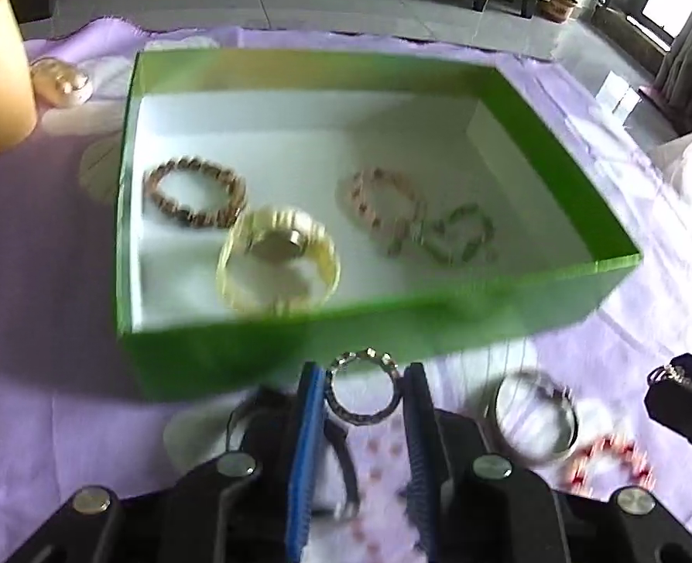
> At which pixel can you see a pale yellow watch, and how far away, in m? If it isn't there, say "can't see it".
(279, 260), 0.269 m
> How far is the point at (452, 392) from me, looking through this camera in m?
roughly 0.253 m
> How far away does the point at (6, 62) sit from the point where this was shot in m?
roughly 0.245 m
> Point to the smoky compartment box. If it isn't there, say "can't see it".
can't see it
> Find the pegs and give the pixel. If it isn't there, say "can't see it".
can't see it
